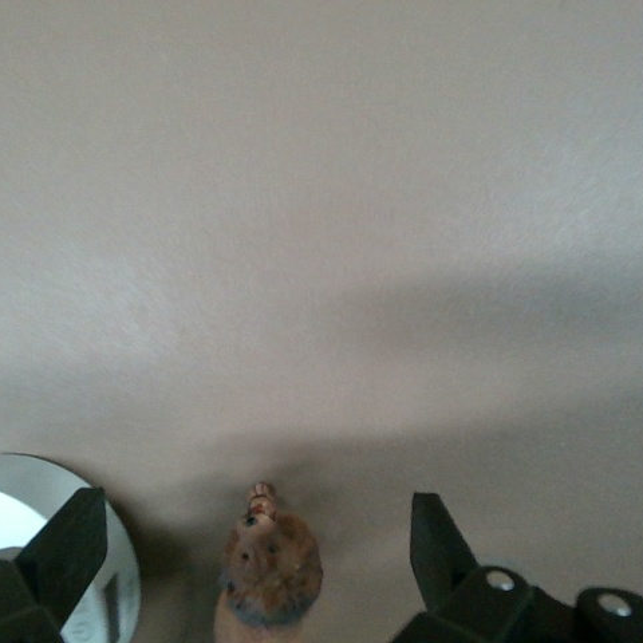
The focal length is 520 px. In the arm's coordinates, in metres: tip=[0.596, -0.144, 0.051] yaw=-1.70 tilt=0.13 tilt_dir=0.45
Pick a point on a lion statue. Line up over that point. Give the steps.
Lion statue: at (269, 574)
Going straight down, the gripper lands at: (259, 523)
Offset right in the image ~ 0.005 m
Offset up in the image ~ -0.009 m
Image right, in the arm's axes = (cos(yaw), sin(yaw)) = (cos(-1.70), sin(-1.70)) = (-0.129, -0.992)
Image up, in the arm's axes = (-sin(yaw), cos(yaw)) = (0.992, -0.129)
Move = offset right * image right + offset up * image up = 0.005 * (-0.129, -0.992) + (-0.009) * (0.992, -0.129) = (-0.010, -0.004) m
Goal = tip + move = (0.596, -0.144) + (-0.010, -0.004) = (0.586, -0.148) m
Distance to move = sqrt((-0.010)**2 + (-0.004)**2) = 0.011 m
Lined up before the move (within 0.02 m)? 0.011 < 0.02, so yes
